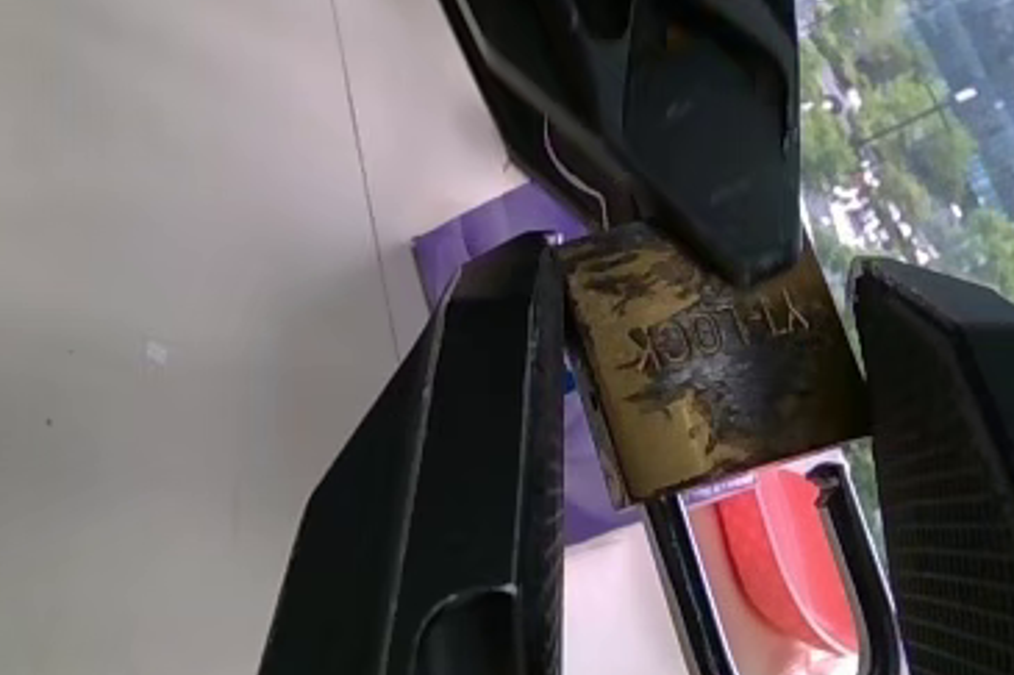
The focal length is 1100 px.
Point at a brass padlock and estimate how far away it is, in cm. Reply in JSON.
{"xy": [718, 359], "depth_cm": 9.6}
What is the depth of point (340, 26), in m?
0.398
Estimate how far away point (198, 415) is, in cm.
24.2
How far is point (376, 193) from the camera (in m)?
0.369
